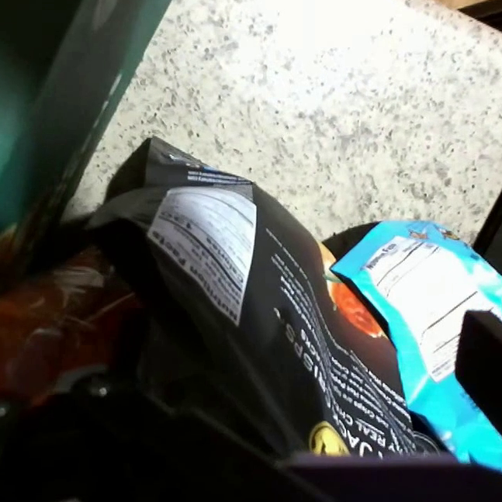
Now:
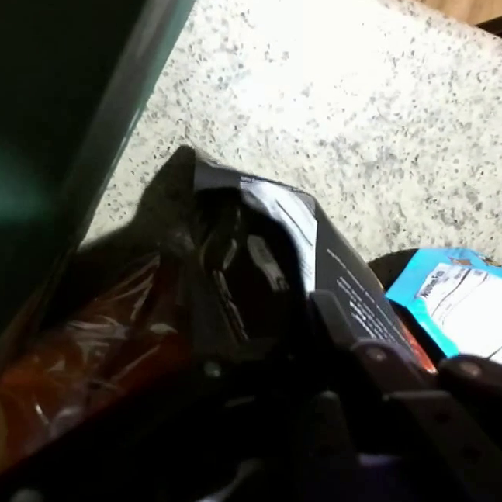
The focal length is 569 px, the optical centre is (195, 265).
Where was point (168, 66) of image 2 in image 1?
[157, 35]
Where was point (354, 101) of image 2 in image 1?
[333, 76]
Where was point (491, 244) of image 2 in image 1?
[458, 219]
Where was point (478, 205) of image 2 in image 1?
[447, 181]
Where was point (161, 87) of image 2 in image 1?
[150, 56]
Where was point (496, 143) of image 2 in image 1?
[467, 122]
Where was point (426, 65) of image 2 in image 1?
[403, 44]
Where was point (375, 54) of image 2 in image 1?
[354, 32]
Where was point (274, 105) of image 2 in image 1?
[256, 77]
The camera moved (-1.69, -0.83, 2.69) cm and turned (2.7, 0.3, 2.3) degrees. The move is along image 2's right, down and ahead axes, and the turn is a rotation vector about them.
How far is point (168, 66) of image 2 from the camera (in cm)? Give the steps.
Same point in image 1: (157, 35)
Lens distortion: small
With the camera's turn undone = (157, 35) rotated by (-2.7, -0.3, -2.3) degrees = (146, 67)
Shift in x = 146 - 168 = -22 px
Pixels from centre = 146 - 195 = -49 px
Depth = (focal length * move right - pixels from centre * move ahead) / shift = (569 * (-1.69) - (-49) * 2.69) / (-22) = (-961.61 - (-131.81)) / (-22) = -829.8 / (-22) = 37.7 cm
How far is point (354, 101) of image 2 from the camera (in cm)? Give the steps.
Same point in image 1: (333, 76)
Lens distortion: small
With the camera's turn undone = (333, 76) rotated by (-2.7, -0.3, -2.3) degrees = (321, 100)
Shift in x = 321 - 354 = -33 px
Pixels from centre = 321 - 195 = 126 px
Depth = (focal length * move right - pixels from centre * move ahead) / shift = (569 * (-1.69) - 126 * 2.69) / (-33) = (-961.61 - 338.94) / (-33) = -1300.55 / (-33) = 39.4 cm
